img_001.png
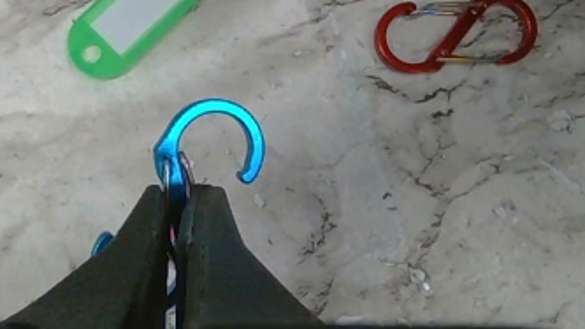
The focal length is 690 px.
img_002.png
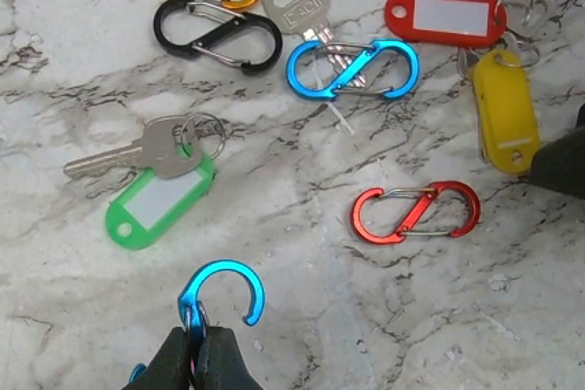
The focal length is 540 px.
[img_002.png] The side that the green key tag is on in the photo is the left.
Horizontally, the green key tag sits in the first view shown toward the left.
